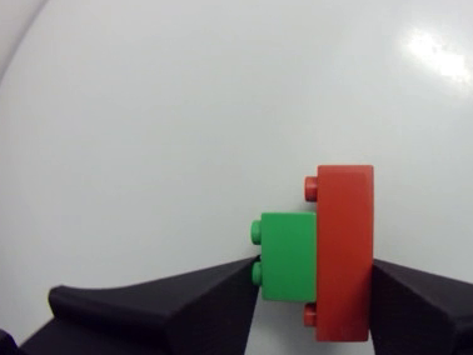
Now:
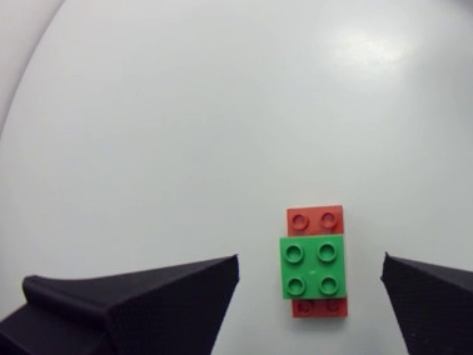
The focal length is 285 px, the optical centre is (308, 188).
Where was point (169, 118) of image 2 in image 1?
[301, 54]
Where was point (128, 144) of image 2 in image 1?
[221, 67]
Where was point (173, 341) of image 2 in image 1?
on the gripper
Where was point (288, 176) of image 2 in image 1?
[454, 199]
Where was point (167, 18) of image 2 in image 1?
out of view
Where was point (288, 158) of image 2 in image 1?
[459, 176]
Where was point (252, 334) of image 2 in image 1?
out of view
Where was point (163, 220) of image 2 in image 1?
[255, 195]
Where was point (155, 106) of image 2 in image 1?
[280, 32]
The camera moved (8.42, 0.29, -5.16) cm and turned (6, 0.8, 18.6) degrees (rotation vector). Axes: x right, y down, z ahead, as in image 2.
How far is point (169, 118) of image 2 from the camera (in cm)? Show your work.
In image 1: (301, 54)
Lens distortion: too large to triangulate
Depth ~ 20.5 cm
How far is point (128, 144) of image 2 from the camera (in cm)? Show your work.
In image 1: (221, 67)
Lens distortion: too large to triangulate
Depth ~ 20.9 cm
